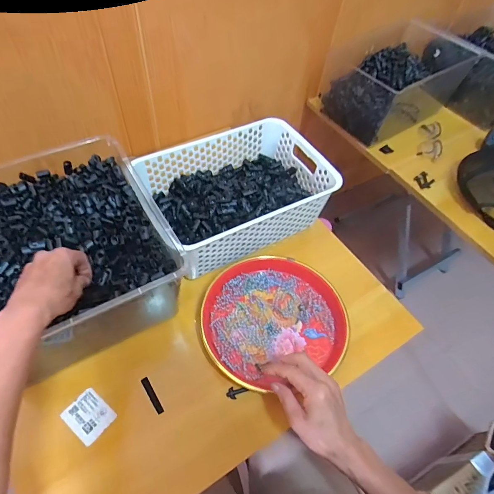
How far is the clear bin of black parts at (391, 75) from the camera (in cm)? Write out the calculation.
Edge pixels: (326, 116), (467, 42)
Actual span ≈ 38.4 cm
Apparent span = √((467 − 326)² + (116 − 42)²) = 159 px
Focal length ≈ 330 px
Distance = focal length × actual span / apparent span = 330 × 38.4 / 159 = 79.7 cm
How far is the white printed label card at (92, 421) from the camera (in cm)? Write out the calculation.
Edge pixels: (73, 433), (106, 402)
Actual span ≈ 6.0 cm
Apparent span = √((106 − 73)² + (433 − 402)²) = 45 px
Distance = focal length × actual span / apparent span = 330 × 6.0 / 45 = 44.0 cm
